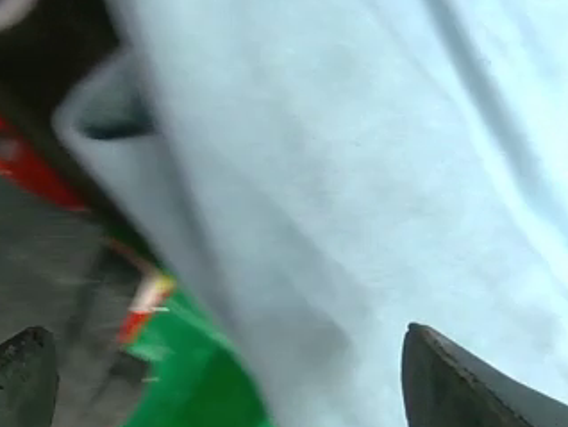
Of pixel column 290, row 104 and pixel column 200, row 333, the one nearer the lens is pixel column 290, row 104.
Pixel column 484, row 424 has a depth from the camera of 101 mm.
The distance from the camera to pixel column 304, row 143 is 175 mm.
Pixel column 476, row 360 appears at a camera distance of 124 mm.
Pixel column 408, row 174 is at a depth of 188 mm.
